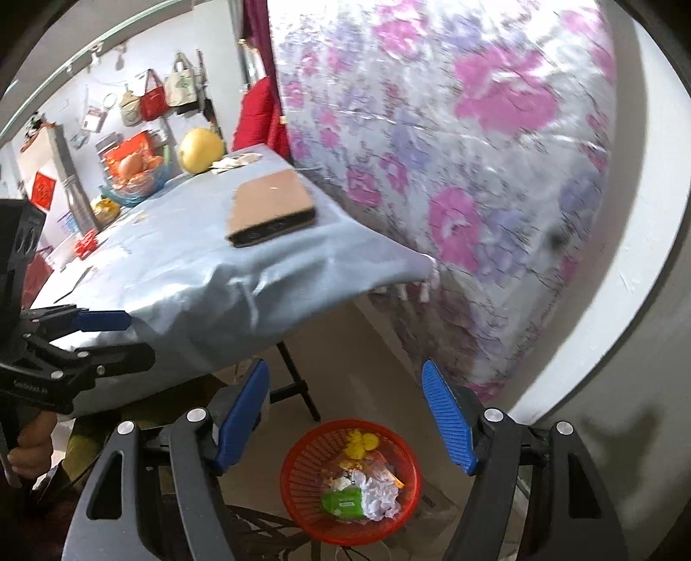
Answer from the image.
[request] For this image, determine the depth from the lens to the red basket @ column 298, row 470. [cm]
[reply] around 35.8 cm
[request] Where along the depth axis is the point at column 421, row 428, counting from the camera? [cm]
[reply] around 71.4 cm
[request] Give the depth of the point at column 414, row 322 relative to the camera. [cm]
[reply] around 52.0 cm
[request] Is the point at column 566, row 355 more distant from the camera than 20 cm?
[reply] yes
